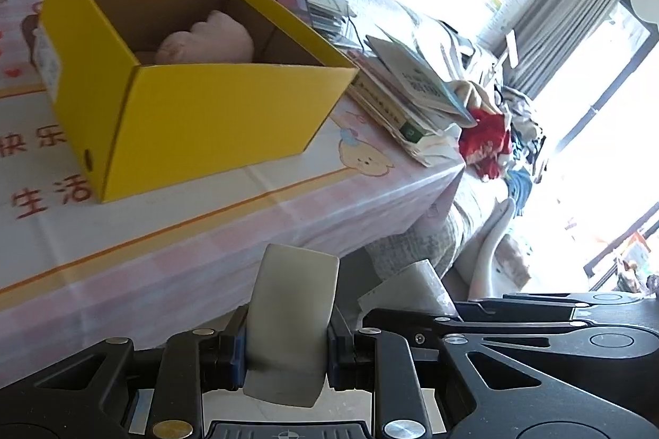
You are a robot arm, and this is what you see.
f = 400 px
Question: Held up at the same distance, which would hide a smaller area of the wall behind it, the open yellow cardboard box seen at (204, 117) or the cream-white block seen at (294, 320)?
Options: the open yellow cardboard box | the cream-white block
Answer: the cream-white block

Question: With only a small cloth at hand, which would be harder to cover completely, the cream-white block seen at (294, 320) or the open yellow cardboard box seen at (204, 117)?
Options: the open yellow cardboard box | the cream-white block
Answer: the open yellow cardboard box

